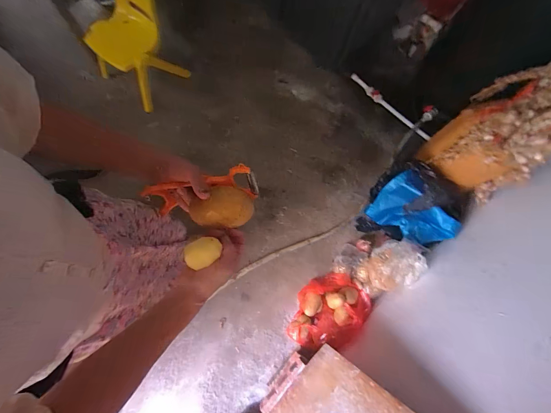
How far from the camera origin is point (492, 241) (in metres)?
0.940

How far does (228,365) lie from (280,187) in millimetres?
874

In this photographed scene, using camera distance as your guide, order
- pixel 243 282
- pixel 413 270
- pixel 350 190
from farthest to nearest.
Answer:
pixel 350 190 > pixel 243 282 > pixel 413 270

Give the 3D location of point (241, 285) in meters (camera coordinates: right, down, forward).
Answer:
(-0.164, 0.388, 1.239)

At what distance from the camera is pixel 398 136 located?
1.468 metres

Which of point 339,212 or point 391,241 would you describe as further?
point 339,212

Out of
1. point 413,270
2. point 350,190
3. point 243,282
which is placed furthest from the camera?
point 350,190

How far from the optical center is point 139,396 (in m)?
1.075

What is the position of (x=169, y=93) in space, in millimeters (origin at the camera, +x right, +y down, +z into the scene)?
(-606, -646, 1451)

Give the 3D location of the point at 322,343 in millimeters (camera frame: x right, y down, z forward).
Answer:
(198, 581, 1073)

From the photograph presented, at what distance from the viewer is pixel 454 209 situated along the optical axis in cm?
107.2

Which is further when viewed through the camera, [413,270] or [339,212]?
[339,212]

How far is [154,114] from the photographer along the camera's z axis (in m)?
1.495

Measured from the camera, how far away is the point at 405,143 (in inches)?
57.12

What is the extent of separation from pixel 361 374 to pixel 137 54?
162.2cm

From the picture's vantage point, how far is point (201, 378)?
1111 millimetres

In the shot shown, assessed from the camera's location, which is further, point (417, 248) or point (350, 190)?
point (350, 190)

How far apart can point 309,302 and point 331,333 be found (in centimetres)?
16.1

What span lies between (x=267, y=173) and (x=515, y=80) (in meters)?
1.081

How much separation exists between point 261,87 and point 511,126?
3.972 ft

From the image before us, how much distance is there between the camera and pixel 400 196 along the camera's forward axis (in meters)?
1.205

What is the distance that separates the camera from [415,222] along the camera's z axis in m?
1.203

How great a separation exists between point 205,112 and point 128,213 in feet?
3.629
